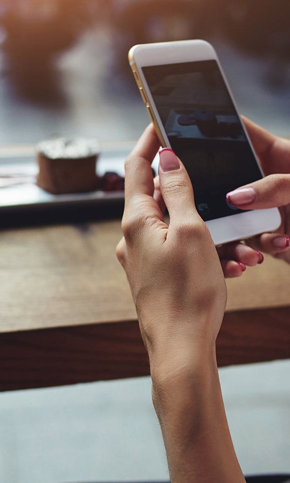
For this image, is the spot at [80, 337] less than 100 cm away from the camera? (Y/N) Y
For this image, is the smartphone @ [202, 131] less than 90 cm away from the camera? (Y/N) Y
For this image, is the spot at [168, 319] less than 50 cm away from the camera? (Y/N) Y
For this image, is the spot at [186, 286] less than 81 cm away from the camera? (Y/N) Y
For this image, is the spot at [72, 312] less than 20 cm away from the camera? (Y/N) N
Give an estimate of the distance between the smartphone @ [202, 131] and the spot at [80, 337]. 16 cm
